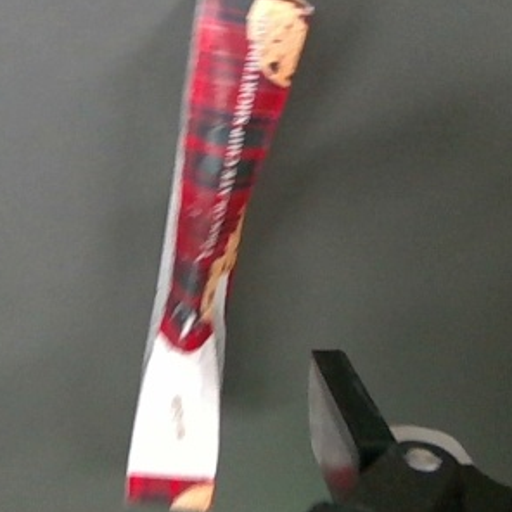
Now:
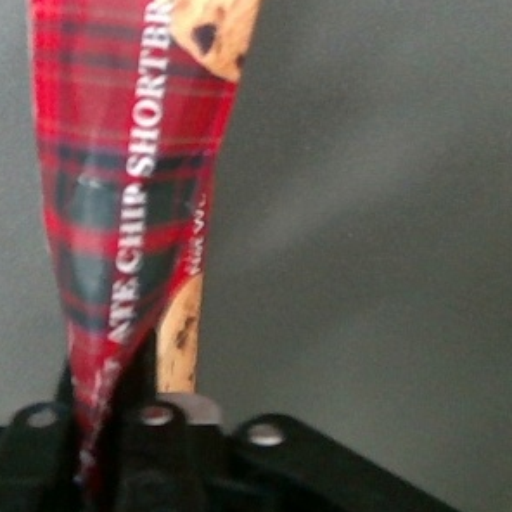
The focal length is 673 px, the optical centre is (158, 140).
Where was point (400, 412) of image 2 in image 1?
[379, 288]
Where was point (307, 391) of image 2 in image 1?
[322, 271]
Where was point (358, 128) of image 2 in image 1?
[369, 112]
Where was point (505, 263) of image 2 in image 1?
[453, 201]
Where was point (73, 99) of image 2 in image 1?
[235, 101]
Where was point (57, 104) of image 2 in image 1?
[226, 102]
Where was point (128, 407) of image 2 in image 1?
on the gripper
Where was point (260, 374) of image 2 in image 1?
[294, 258]
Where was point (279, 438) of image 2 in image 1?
on the gripper
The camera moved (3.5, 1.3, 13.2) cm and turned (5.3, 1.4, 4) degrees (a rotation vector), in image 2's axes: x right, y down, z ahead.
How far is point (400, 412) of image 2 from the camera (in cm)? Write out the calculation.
Match in image 1: (379, 288)
Lens distortion: small
With the camera's turn undone = (379, 288) rotated by (-5.3, -1.4, -4) degrees = (378, 338)
Shift in y = 338 - 412 = -74 px
Pixels from centre = 338 - 140 = 198 px
Depth = (focal length * move down - pixels from centre * move ahead) / shift = (673 * 1.3 - 198 * 13.2) / (-74) = (874.9 - 2613.6) / (-74) = -1738.7 / (-74) = 23.5 cm
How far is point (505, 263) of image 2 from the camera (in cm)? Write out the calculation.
Match in image 1: (453, 201)
Lens distortion: small
With the camera's turn undone = (453, 201) rotated by (-5.3, -1.4, -4) degrees = (442, 243)
Shift in x = 442 - 505 = -63 px
Pixels from centre = 442 - 158 = 284 px
Depth = (focal length * move right - pixels from centre * move ahead) / shift = (673 * 3.5 - 284 * 13.2) / (-63) = (2355.5 - 3748.8) / (-63) = -1393.3 / (-63) = 22.1 cm
